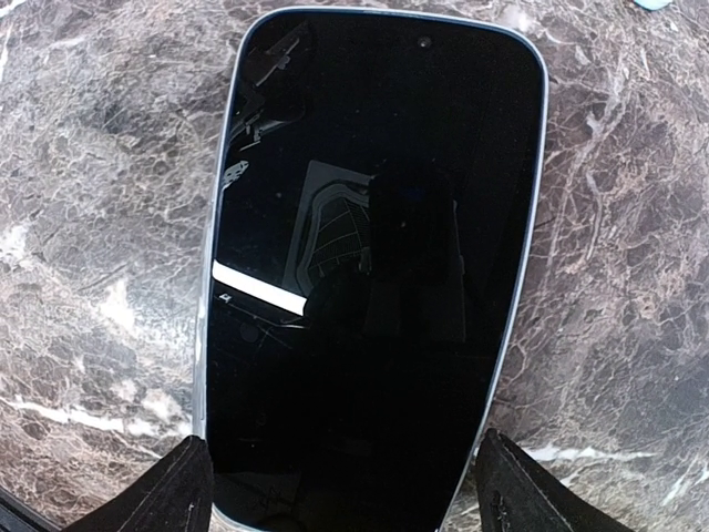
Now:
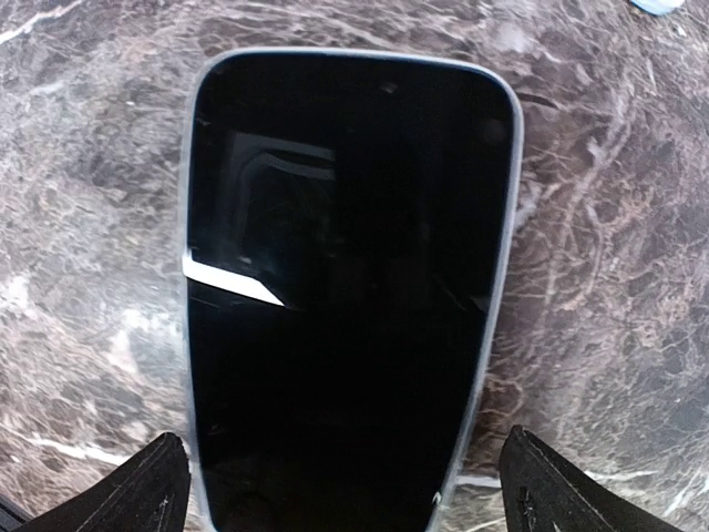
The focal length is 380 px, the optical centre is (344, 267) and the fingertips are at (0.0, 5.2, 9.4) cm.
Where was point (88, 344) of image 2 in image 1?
[83, 294]
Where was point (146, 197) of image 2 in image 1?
[160, 144]
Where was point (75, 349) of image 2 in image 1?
[70, 301]
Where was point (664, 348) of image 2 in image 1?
[662, 322]
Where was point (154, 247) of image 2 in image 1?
[163, 193]
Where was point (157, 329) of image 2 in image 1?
[158, 277]
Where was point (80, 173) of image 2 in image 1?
[94, 121]
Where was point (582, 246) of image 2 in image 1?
[582, 211]
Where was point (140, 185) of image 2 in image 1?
[154, 133]
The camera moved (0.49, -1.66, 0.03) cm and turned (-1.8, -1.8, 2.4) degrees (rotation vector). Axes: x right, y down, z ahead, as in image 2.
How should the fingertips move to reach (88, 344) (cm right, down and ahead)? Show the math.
Match in image 1: (83, 294)
Lens distortion: too large to triangulate
Depth by eye ≈ 10.5 cm
Right of the camera ≈ -8.5 cm
Down from the camera ≈ 2.6 cm
From the fingertips = (right, down, depth) - fingertips = (-8.5, 2.6, 10.5) - (0.0, 5.2, 9.4) = (-8.5, -2.6, 1.1) cm
Would the fingertips close on that exact spot? no
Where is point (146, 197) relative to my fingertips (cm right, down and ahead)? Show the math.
Match in image 1: (160, 144)
Lens distortion: too large to triangulate
Depth by eye ≈ 9.8 cm
Right of the camera ≈ -5.7 cm
Down from the camera ≈ -2.0 cm
From the fingertips = (right, down, depth) - fingertips = (-5.7, -2.0, 9.8) - (0.0, 5.2, 9.4) = (-5.7, -7.2, 0.4) cm
Would the fingertips close on that exact spot? no
